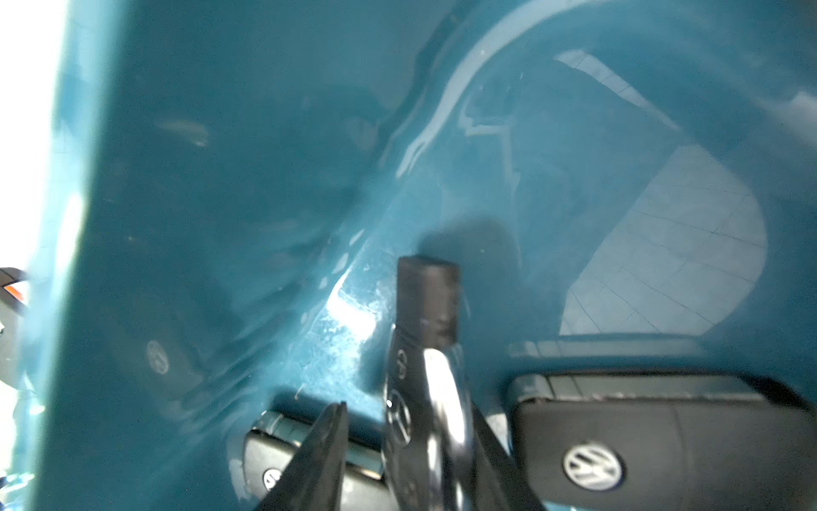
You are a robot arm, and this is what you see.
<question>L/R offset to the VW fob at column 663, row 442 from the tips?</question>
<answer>Right 6.5cm</answer>
